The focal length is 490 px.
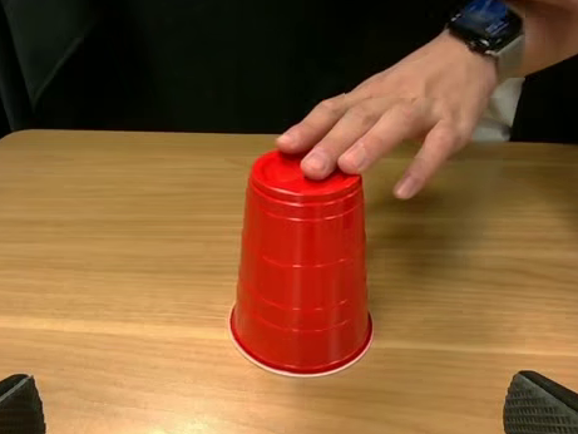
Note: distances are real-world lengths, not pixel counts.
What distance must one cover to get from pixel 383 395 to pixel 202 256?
0.185 m

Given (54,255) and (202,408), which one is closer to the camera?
(202,408)

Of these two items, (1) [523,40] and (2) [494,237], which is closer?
(1) [523,40]

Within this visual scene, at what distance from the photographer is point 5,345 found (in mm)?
307

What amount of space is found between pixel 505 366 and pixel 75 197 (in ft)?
1.324

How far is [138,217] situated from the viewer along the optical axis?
0.447 metres

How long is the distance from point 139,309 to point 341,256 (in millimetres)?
159

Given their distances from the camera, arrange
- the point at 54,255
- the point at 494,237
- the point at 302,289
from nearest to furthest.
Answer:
the point at 302,289
the point at 54,255
the point at 494,237

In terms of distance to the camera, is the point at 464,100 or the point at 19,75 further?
the point at 19,75

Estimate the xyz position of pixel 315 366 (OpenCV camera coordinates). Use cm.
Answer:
(1.5, 8.9, 28.9)

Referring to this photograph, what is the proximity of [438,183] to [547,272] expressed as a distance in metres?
0.157

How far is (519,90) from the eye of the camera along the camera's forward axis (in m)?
0.615

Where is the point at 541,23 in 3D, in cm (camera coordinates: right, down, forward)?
(17.1, -13.1, 34.2)

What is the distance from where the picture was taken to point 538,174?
533mm

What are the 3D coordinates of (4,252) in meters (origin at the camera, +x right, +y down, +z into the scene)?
(-0.237, 0.030, 0.396)

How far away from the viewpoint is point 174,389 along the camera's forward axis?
28.0cm

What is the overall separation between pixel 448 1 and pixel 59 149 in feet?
1.668

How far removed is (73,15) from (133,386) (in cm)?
54.3

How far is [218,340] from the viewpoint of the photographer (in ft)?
1.033

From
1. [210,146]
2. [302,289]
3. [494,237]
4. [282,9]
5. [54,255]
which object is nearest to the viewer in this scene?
[302,289]

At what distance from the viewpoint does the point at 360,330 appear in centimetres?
29.5

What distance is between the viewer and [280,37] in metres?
0.661

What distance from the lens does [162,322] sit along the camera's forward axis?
1.076ft
